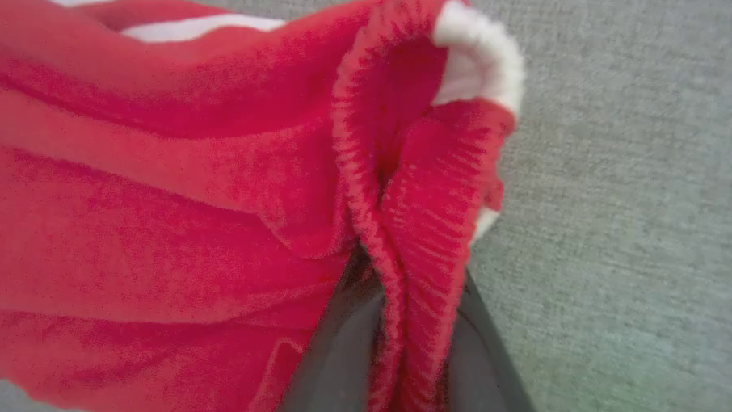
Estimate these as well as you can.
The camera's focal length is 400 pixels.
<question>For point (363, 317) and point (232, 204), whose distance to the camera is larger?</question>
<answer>Point (232, 204)</answer>
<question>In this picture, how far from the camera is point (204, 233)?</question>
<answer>About 0.113 m</answer>
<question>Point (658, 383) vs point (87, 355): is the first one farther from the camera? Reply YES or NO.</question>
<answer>NO</answer>
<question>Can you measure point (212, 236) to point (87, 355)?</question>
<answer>About 0.059 m</answer>
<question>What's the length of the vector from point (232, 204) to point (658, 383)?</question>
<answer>About 0.110 m</answer>
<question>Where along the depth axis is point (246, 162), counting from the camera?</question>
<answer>About 0.099 m</answer>
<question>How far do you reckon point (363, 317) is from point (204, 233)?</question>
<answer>About 0.061 m</answer>
